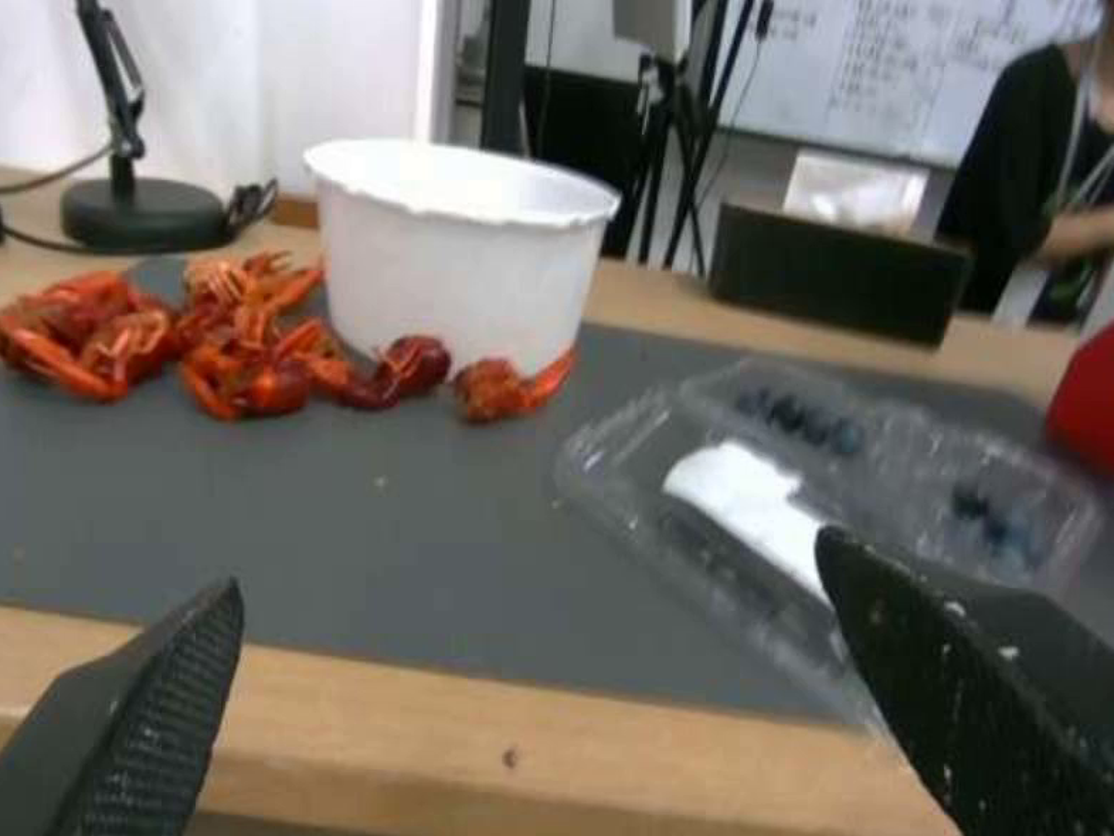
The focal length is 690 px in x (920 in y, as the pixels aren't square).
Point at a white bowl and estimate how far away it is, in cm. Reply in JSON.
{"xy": [461, 247], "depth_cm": 40.7}
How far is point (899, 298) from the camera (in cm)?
66.1
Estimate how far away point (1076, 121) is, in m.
1.410
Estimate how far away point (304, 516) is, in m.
0.322
